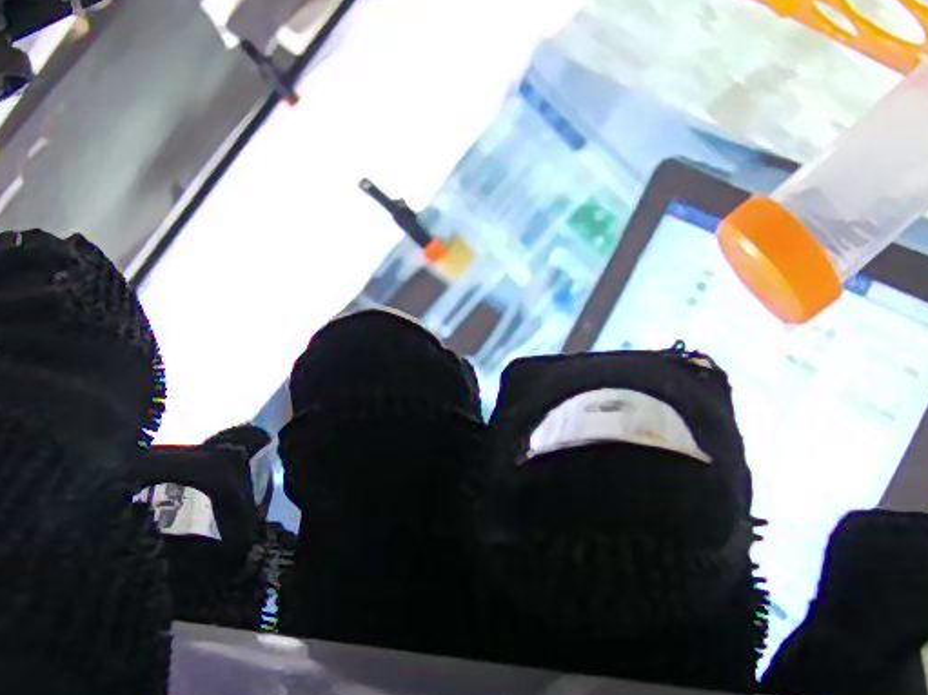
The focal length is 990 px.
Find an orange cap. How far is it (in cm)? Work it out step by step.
Location: (772, 249)
Endpoints: (734, 209), (823, 309)
Size in the image = sqrt((823 - 734)**2 + (309 - 209)**2) = 134 px
True size ~ 3.4 cm
Depth = focal length * true size / size in the image = 990 * 3.4 / 134 = 25.1 cm
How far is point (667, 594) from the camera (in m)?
0.094
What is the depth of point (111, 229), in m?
1.664
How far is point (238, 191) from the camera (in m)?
1.423
